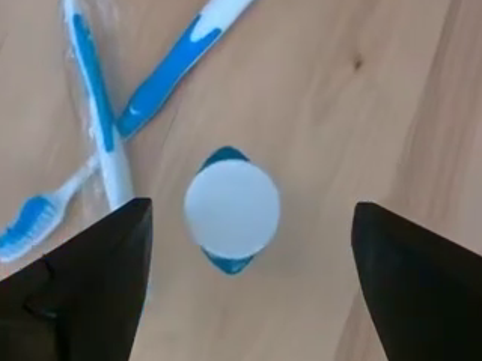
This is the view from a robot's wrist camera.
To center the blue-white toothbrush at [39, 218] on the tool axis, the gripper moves 7.7 centimetres left and 4.2 centimetres down.
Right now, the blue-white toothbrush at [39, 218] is 11.5 centimetres from the gripper tips.
